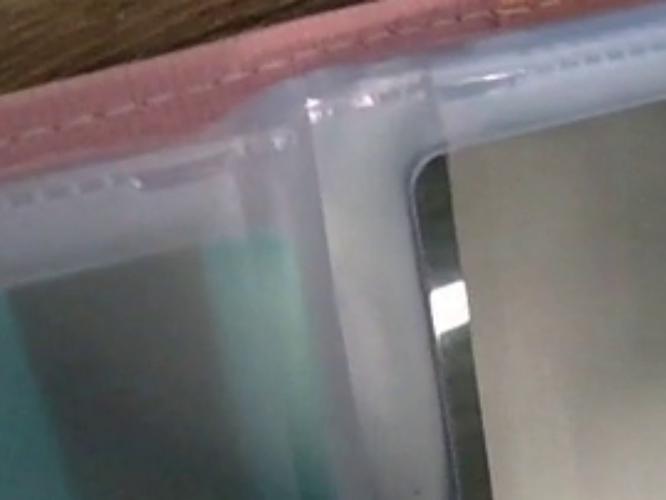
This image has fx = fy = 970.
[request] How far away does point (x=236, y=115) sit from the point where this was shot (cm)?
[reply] roughly 7.7 cm
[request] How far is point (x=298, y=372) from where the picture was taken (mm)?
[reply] roughly 80 mm
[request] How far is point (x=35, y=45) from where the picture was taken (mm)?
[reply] roughly 76 mm
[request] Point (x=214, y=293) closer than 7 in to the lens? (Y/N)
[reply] Y
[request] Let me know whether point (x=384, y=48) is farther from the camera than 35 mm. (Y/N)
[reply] Y
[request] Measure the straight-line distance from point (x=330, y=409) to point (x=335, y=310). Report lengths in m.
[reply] roughly 0.009 m
